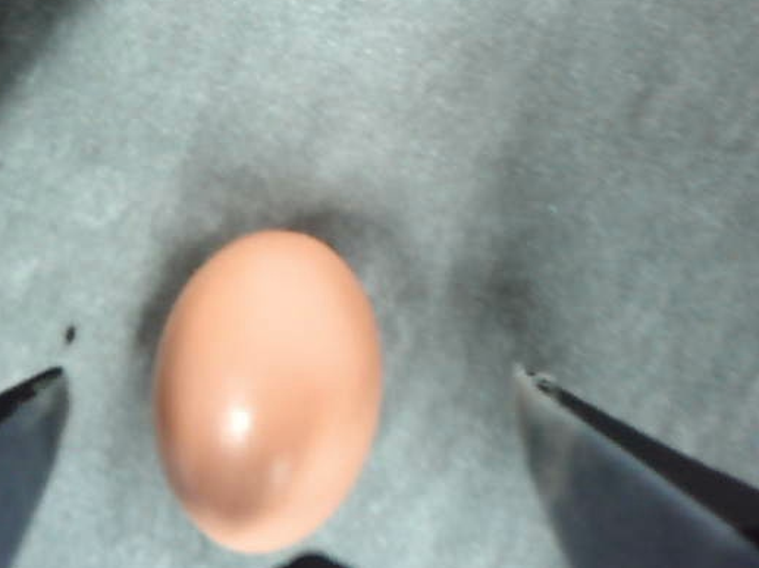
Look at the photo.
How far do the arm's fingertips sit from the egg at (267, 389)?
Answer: Approximately 0.9 in.
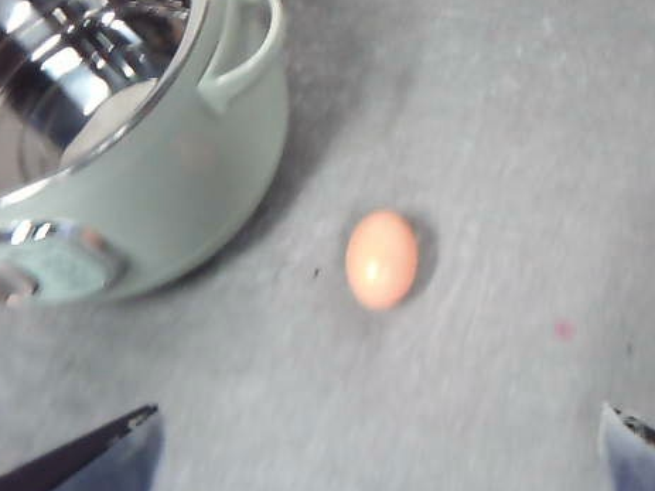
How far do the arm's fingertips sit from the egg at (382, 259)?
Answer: Approximately 9.2 in.
